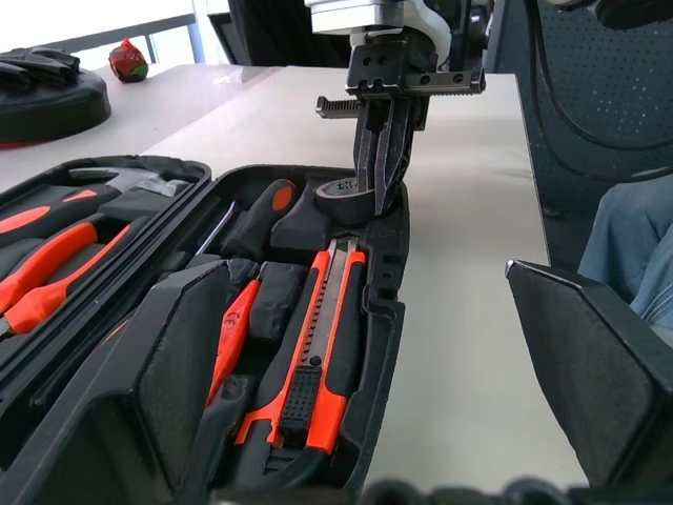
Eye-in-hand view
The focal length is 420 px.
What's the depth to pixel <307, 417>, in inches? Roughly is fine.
6 in
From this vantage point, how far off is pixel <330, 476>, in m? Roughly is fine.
0.14 m
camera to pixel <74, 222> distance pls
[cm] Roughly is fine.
27 cm
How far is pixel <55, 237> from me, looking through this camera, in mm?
246 mm
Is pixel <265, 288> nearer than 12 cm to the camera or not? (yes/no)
no
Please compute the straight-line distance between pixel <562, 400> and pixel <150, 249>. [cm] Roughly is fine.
22 cm
